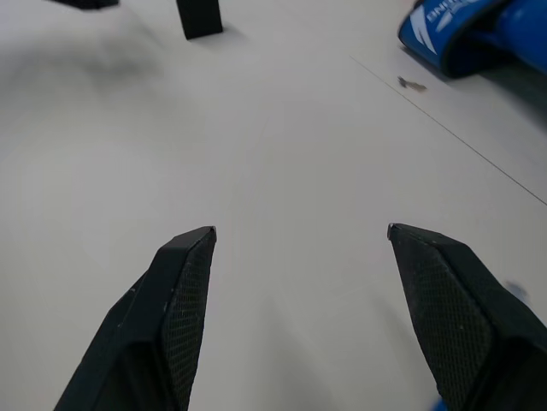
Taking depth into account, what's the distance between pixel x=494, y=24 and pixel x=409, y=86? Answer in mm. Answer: 78 millimetres
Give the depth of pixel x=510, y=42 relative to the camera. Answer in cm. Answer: 27.7 centimetres
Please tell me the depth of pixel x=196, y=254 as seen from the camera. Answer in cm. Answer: 8.0 centimetres
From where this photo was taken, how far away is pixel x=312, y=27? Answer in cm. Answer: 38.8 centimetres
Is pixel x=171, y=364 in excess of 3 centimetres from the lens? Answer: yes
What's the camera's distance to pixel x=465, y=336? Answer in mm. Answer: 64 millimetres
